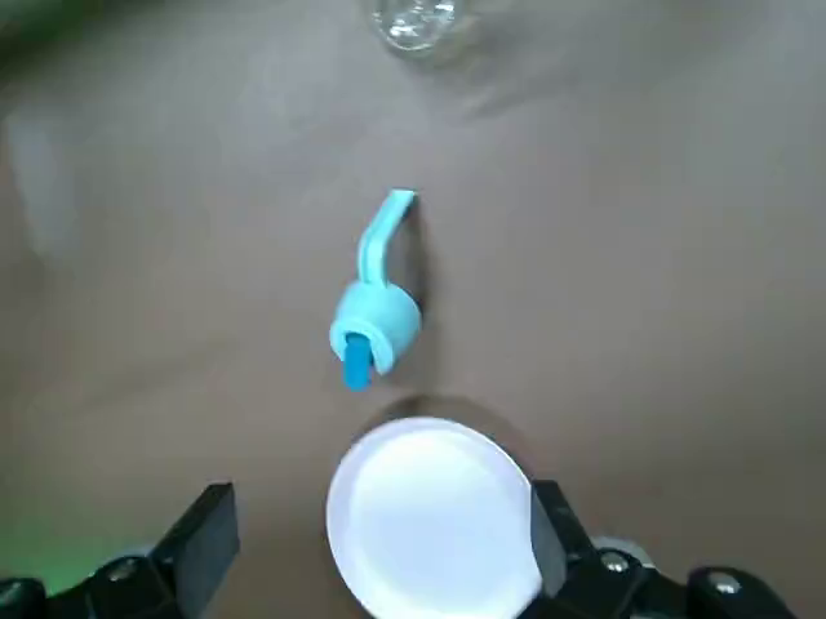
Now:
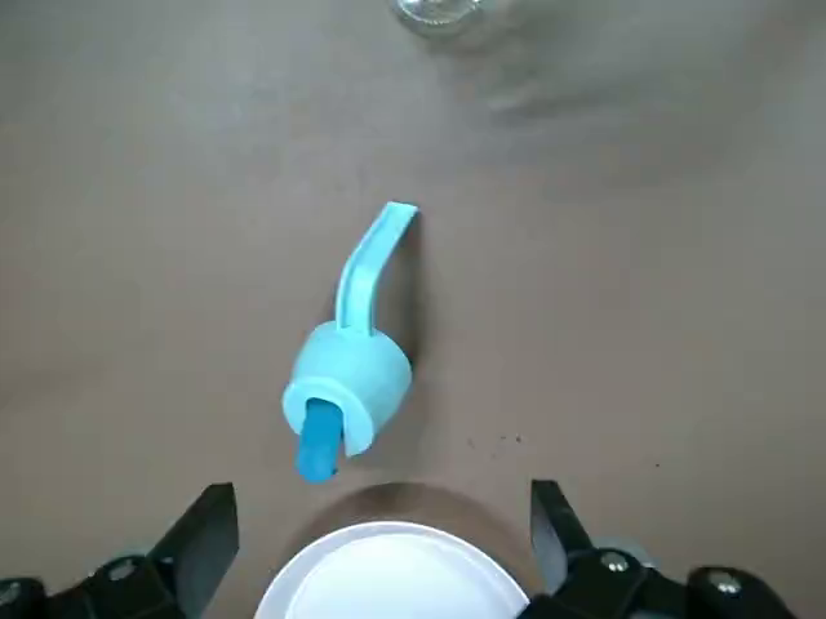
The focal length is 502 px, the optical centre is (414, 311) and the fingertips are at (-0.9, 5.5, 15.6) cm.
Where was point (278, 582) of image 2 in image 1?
[340, 475]
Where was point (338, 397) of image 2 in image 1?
[366, 331]
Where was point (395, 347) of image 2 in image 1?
[405, 294]
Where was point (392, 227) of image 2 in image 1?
[396, 207]
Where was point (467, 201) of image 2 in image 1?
[452, 183]
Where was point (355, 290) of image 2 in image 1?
[371, 255]
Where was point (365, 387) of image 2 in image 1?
[385, 323]
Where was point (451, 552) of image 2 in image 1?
[467, 441]
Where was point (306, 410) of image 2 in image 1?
[346, 341]
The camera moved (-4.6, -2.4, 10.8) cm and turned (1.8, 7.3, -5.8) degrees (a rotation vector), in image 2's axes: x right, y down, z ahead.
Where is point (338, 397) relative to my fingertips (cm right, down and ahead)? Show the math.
In image 1: (366, 331)
Lens distortion: small
With the camera's turn undone = (366, 331) rotated by (-1.8, -7.3, 5.8) degrees = (298, 339)
Parallax in y = 339 - 397 = -58 px
Pixels from centre = 339 - 311 = 28 px
Depth = (focal length · move down - pixels from centre · move ahead) / parallax = (502 · (-2.4) - 28 · 10.8) / (-58) = (-1204.8 - 302.4) / (-58) = -1507.2 / (-58) = 26.0 cm
Right of the camera = (x - centre x) · depth / focal length = (338 - 414) · 26.0 / 502 = -3.9 cm
Down from the camera = (y - centre y) · depth / focal length = (397 - 311) · 26.0 / 502 = 4.5 cm
From the fingertips = (right, down, depth) - fingertips = (-3.9, 4.5, 26.0) - (-0.9, 5.5, 15.6) = (-3.0, -1.0, 10.4) cm
If I closed now, would that point be between the fingertips? no
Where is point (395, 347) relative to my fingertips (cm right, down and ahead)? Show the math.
In image 1: (405, 294)
Lens distortion: small
With the camera's turn undone = (405, 294) rotated by (-1.8, -7.3, 5.8) degrees = (342, 306)
Parallax in x = 342 - 395 = -53 px
Pixels from centre = 342 - 414 = -72 px
Depth = (focal length · move right - pixels from centre · move ahead) / parallax = (502 · (-4.6) - (-72) · 10.8) / (-53) = (-2309.2 - (-777.6)) / (-53) = -1531.6 / (-53) = 28.9 cm
Right of the camera = (x - centre x) · depth / focal length = (395 - 414) · 28.9 / 502 = -1.1 cm
Down from the camera = (y - centre y) · depth / focal length = (347 - 311) · 28.9 / 502 = 2.1 cm
From the fingertips = (right, down, depth) - fingertips = (-1.1, 2.1, 28.9) - (-0.9, 5.5, 15.6) = (-0.2, -3.4, 13.3) cm
If I closed now, would that point be between the fingertips? no
